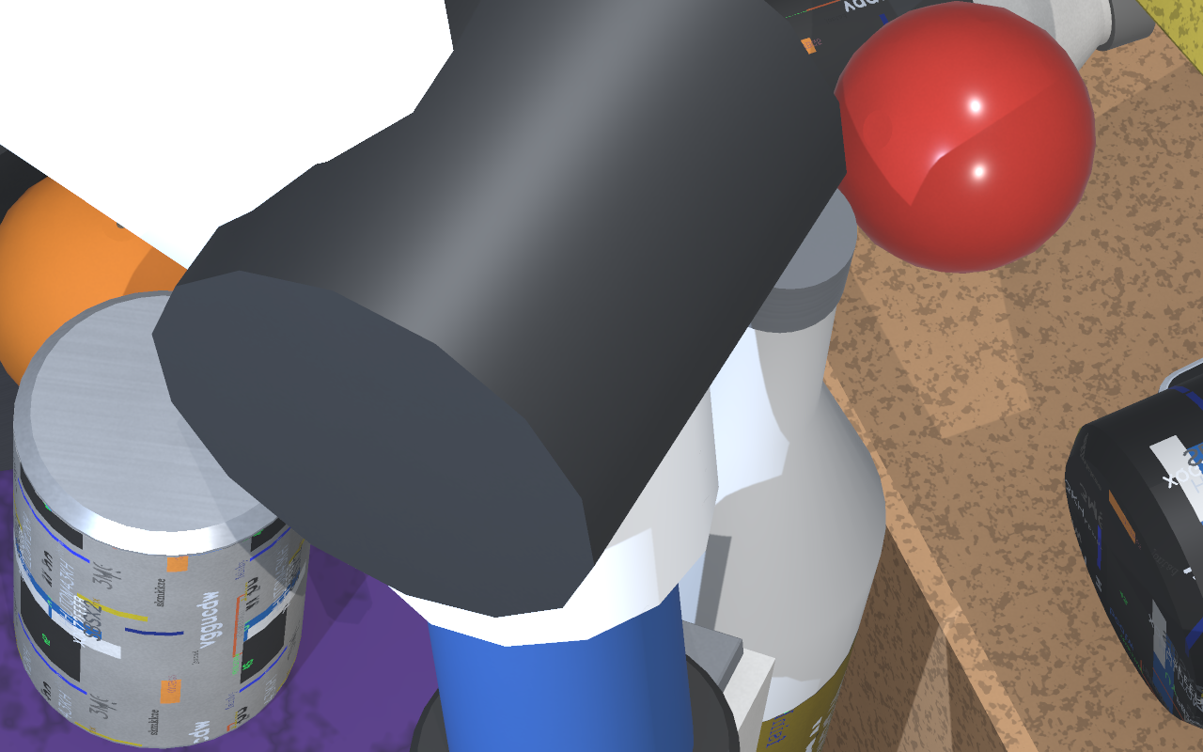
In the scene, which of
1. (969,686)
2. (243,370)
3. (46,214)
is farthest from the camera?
(46,214)

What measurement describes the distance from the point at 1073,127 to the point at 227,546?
0.255 m

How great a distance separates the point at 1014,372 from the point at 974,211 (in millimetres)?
89

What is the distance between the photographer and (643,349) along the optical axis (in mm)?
823

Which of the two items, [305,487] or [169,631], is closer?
[305,487]

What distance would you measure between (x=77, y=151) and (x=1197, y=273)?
1.959 ft

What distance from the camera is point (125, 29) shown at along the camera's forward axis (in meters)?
0.821

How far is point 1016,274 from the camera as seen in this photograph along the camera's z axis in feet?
4.494

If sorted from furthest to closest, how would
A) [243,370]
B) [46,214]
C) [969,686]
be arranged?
[46,214] → [969,686] → [243,370]

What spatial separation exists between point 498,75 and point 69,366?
1.291 ft

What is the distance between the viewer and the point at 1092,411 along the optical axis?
1350 mm

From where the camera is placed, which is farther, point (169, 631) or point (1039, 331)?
point (1039, 331)

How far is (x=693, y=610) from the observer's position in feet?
3.558

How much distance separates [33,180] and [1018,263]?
0.890 feet

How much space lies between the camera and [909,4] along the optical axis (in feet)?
4.395

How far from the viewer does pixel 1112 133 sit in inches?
55.02

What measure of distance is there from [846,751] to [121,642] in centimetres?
18.9

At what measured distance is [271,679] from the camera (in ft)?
4.156

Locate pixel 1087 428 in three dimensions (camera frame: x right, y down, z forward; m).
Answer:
(0.124, 0.013, 1.272)

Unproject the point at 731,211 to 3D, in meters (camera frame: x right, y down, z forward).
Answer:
(0.022, -0.028, 0.838)

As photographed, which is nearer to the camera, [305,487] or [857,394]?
[305,487]

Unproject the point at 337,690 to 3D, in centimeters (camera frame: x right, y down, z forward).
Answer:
(-6.8, 8.1, 128.7)

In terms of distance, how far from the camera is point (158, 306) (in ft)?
3.976
